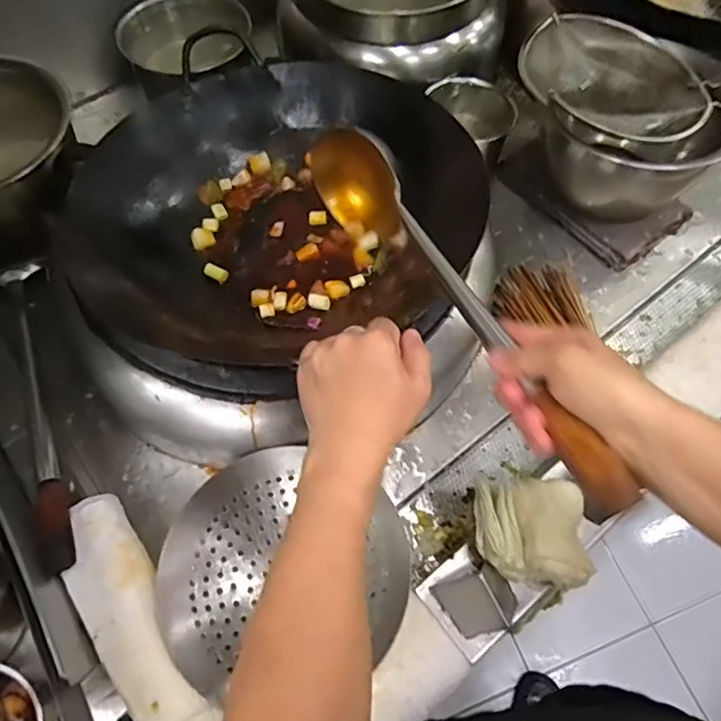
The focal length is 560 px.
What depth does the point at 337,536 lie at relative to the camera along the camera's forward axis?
1.177ft

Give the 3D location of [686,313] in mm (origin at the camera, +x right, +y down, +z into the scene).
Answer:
(426, -62, 731)

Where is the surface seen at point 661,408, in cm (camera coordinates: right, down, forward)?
(19.0, 3.1, 35.5)

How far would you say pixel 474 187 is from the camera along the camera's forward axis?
0.598 m

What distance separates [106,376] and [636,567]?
118.5cm

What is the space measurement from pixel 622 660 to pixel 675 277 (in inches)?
34.40

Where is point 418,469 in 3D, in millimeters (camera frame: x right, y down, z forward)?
(66, 125, 642)

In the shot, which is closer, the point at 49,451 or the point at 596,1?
the point at 49,451

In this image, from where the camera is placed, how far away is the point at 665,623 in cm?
120.0

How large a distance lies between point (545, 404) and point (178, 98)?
0.579 metres

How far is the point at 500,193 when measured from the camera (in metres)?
0.841

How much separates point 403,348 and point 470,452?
269 millimetres

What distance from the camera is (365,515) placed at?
376 millimetres

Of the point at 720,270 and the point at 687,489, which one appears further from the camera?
the point at 720,270

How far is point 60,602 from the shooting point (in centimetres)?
51.4

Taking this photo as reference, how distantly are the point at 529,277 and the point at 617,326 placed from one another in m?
0.144

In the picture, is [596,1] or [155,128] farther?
[596,1]

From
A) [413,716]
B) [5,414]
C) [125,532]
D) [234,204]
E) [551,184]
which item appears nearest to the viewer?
[413,716]

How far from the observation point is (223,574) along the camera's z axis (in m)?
0.563

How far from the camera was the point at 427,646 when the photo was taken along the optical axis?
0.514 meters

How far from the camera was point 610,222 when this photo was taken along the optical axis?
777 mm

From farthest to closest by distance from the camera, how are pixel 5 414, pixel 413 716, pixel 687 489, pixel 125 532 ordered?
pixel 5 414
pixel 125 532
pixel 413 716
pixel 687 489

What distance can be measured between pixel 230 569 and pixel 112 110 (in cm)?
77.4
